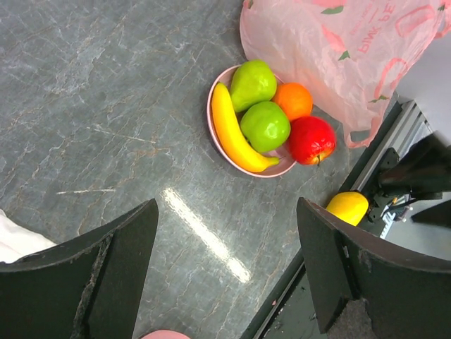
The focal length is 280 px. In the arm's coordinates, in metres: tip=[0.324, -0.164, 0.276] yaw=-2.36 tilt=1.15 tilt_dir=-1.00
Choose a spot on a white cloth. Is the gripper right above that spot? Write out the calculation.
White cloth: at (19, 243)
Spot straight below the gripper: (146, 222)
Gap right in the picture ≈ -0.139 m
Gap up in the picture ≈ -0.025 m
Picture right, in the arm's axes = (cos(yaw), sin(yaw)) = (cos(-2.36), sin(-2.36)) = (-0.710, -0.704)
Picture up, in the arm's axes = (-sin(yaw), cos(yaw)) = (0.704, -0.710)
Move = gap right * picture right + gap up * picture up = -0.139 * (-0.710, -0.704) + (-0.025) * (0.704, -0.710) = (0.081, 0.116) m
Goal = tip + move = (0.324, -0.164) + (0.081, 0.116) = (0.405, -0.048) m
Length of the move = sqrt(0.081^2 + 0.116^2) = 0.141 m
Lined up (within 0.02 m)? 0.141 >= 0.02, so no
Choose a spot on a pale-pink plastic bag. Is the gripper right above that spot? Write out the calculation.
Pale-pink plastic bag: at (349, 49)
Spot straight below the gripper: (146, 222)
Gap right in the picture ≈ 0.292 m
Gap up in the picture ≈ 0.283 m
Picture right, in the arm's axes = (cos(yaw), sin(yaw)) = (cos(-2.36), sin(-2.36)) = (-0.710, -0.704)
Picture up, in the arm's axes = (-sin(yaw), cos(yaw)) = (0.704, -0.710)
Move = gap right * picture right + gap up * picture up = 0.292 * (-0.710, -0.704) + 0.283 * (0.704, -0.710) = (-0.008, -0.406) m
Goal = tip + move = (0.324, -0.164) + (-0.008, -0.406) = (0.316, -0.570) m
Length of the move = sqrt((-0.008)^2 + (-0.406)^2) = 0.406 m
Lined up (within 0.02 m)? 0.406 >= 0.02, so no
